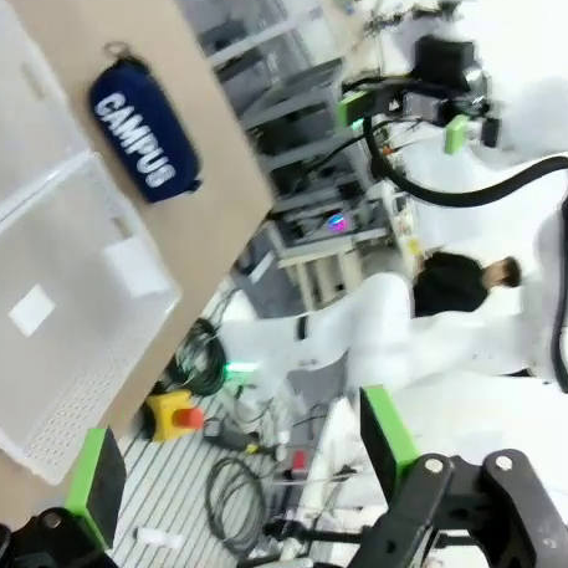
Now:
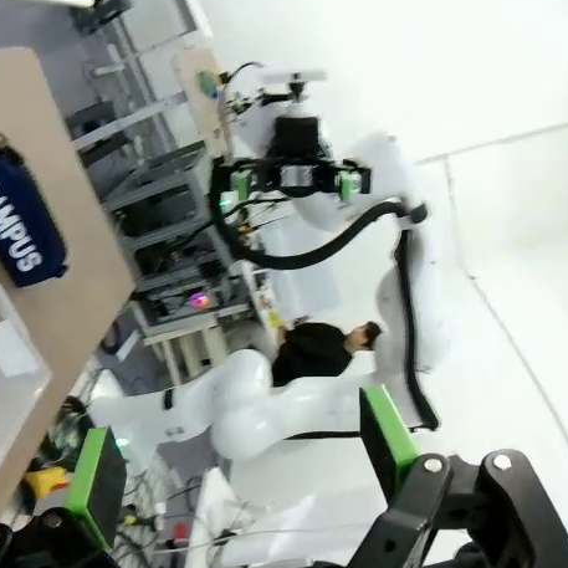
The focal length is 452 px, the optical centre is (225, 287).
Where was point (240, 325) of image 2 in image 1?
[377, 250]
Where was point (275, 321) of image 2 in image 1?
[413, 248]
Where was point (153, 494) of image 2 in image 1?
[277, 422]
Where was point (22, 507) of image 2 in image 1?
[141, 432]
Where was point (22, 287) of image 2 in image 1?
[153, 203]
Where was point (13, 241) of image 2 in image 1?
[141, 155]
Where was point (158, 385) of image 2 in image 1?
[290, 309]
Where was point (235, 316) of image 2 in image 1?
[373, 241]
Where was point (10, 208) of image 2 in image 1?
[138, 119]
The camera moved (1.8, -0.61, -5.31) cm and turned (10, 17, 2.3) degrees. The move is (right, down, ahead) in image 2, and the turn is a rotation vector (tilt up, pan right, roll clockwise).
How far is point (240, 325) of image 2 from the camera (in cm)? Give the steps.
Match in image 1: (377, 250)
Lens distortion: too large to triangulate
Depth by eye ~ 281.6 cm
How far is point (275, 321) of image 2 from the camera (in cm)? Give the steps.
Match in image 1: (413, 248)
Lens distortion: too large to triangulate
Depth by eye ~ 260.5 cm
